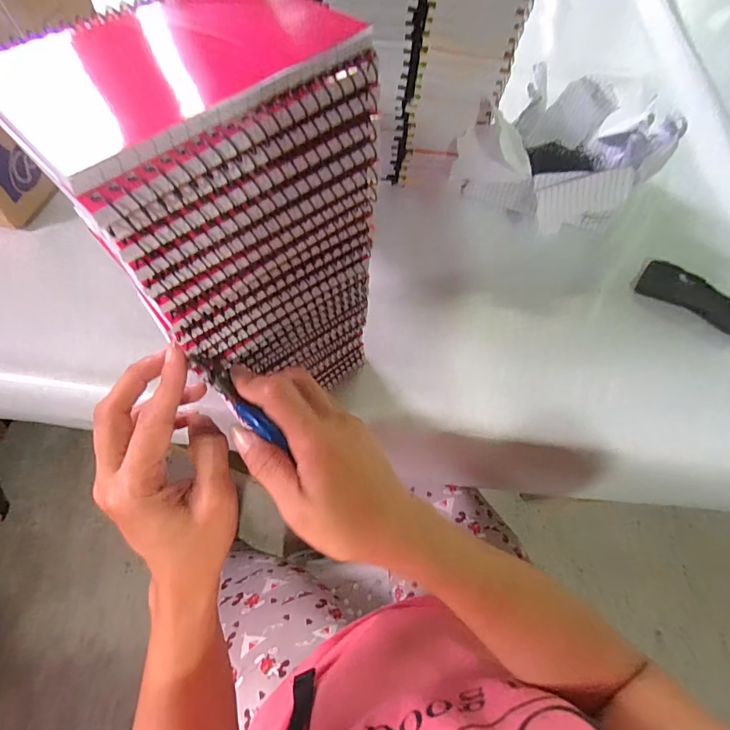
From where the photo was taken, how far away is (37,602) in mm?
962

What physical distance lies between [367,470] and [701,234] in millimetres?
555

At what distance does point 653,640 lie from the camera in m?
1.018

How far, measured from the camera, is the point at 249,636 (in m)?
0.440

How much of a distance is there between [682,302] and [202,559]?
546 millimetres

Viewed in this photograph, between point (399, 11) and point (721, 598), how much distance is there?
1439 mm

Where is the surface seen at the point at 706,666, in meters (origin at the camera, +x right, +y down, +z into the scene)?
(0.824, 0.726, 1.001)

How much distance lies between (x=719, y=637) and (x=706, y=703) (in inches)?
5.94

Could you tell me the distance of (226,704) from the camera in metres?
0.274

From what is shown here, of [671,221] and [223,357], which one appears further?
[671,221]

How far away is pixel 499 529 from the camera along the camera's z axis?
19.79 inches

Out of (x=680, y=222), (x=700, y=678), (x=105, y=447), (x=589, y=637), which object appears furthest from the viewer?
(x=700, y=678)

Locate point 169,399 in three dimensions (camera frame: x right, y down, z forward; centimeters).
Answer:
(-10.4, 1.8, 22.1)

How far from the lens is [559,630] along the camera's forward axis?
0.265 meters

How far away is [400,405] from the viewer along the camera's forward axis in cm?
40.6

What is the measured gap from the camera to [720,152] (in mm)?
566

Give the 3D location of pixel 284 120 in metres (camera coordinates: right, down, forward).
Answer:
(-0.030, -0.091, 0.155)

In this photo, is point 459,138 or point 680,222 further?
point 680,222

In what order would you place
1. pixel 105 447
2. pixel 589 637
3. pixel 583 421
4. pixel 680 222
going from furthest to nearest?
pixel 680 222 > pixel 583 421 > pixel 589 637 > pixel 105 447

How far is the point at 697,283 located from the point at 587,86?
0.894 ft

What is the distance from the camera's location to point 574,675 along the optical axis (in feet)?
0.841

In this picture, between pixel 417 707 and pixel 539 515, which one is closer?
pixel 417 707

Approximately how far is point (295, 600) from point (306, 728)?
0.131 metres
